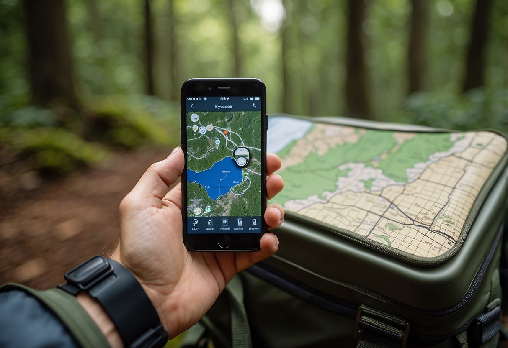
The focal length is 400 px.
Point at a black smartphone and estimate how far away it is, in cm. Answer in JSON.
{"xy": [223, 163], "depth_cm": 32.2}
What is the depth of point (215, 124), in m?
0.325
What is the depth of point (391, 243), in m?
0.287
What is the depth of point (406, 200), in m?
0.328
